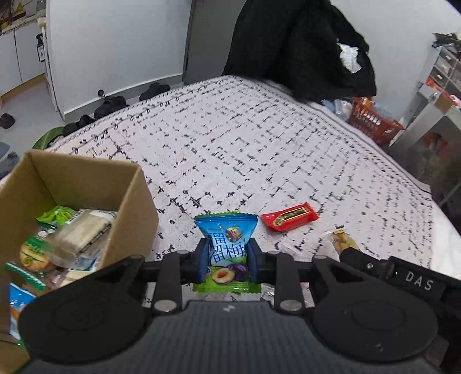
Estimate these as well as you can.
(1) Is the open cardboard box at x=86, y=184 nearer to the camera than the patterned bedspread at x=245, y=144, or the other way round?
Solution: the open cardboard box
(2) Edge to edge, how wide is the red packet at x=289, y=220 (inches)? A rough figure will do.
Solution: approx. 1 inch
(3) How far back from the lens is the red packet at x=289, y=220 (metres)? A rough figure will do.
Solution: approx. 0.24 metres
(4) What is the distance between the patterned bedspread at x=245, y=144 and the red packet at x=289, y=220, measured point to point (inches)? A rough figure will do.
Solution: approx. 6 inches
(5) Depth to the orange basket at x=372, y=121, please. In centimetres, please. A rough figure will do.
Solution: approx. 44 centimetres
